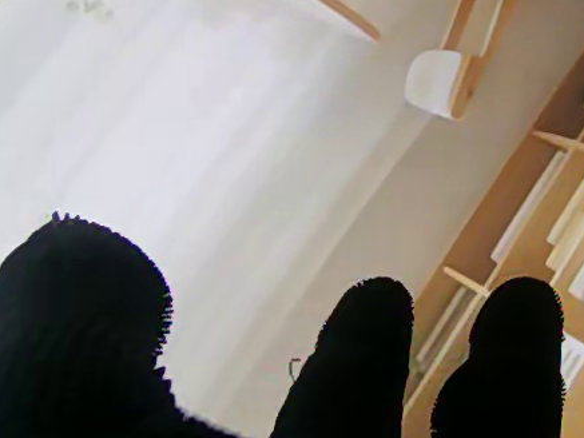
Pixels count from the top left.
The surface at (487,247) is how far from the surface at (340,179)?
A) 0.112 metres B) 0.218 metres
A

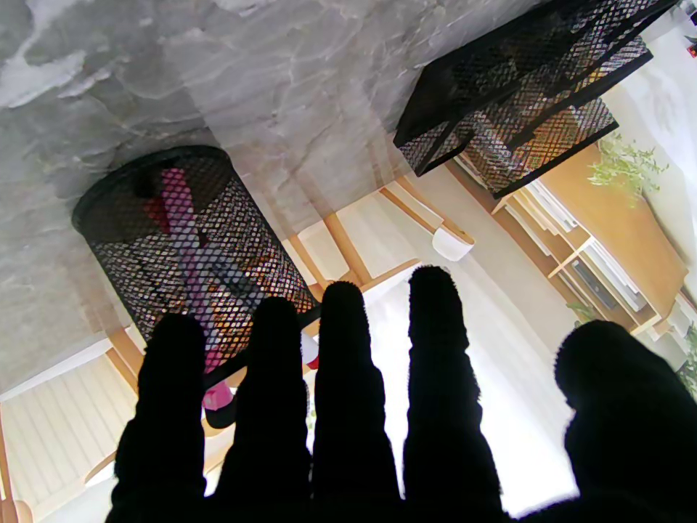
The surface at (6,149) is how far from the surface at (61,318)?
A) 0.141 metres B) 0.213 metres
B

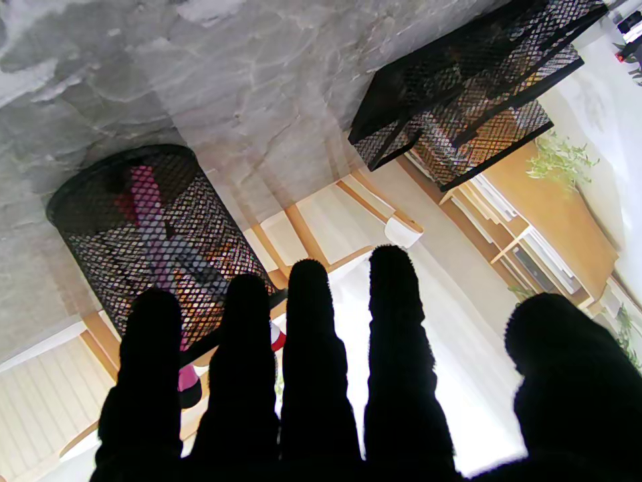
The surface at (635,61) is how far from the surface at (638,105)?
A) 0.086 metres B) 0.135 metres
B

